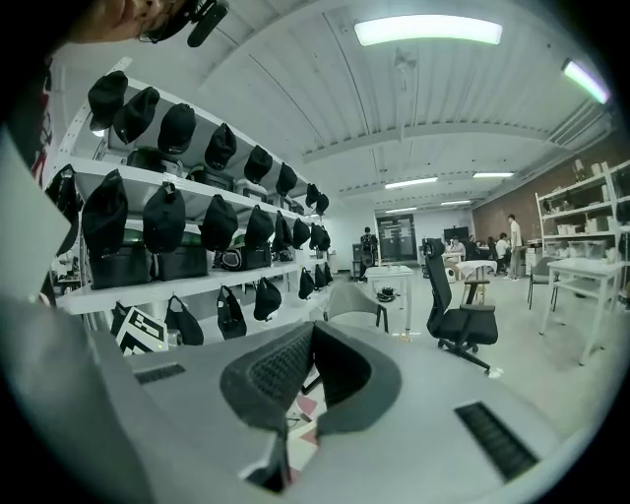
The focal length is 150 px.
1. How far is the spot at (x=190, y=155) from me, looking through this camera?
The spot at (x=190, y=155) sits about 0.71 meters away.
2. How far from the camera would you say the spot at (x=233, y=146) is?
Maybe 0.59 meters.
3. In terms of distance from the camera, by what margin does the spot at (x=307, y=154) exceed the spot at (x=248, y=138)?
Depth difference is 1.59 meters.
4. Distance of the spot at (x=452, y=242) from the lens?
3.82 meters from the camera.
